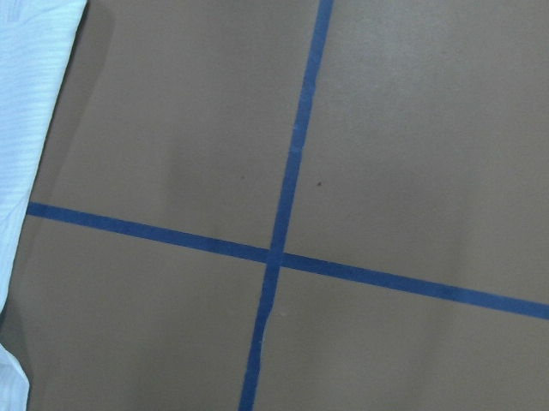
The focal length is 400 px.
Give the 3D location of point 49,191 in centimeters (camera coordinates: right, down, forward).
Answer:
(-16.5, -0.9, 29.0)

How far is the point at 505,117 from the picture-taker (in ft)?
0.902

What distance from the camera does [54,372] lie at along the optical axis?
0.278m

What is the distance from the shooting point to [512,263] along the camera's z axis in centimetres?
26.7

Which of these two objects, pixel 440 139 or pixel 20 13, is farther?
pixel 20 13

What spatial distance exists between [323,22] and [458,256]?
0.191 m

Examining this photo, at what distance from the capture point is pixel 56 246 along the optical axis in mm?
286

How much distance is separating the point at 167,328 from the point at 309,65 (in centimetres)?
21.2

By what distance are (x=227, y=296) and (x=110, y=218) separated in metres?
0.102

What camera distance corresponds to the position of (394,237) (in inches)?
10.74

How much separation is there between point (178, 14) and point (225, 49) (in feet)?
0.148

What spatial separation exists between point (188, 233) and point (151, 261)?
3.3cm

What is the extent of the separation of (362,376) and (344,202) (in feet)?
0.387

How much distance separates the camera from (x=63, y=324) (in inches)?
11.05

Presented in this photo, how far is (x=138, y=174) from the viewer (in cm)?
28.7

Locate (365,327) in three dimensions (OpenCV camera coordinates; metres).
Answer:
(0.061, 0.084, 0.269)

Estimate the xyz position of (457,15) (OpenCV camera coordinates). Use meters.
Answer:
(0.130, -0.135, 0.283)

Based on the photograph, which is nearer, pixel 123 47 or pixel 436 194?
pixel 436 194

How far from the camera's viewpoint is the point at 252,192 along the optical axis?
28.1cm

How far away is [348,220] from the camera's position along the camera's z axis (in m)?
0.276

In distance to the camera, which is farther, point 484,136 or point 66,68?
point 66,68
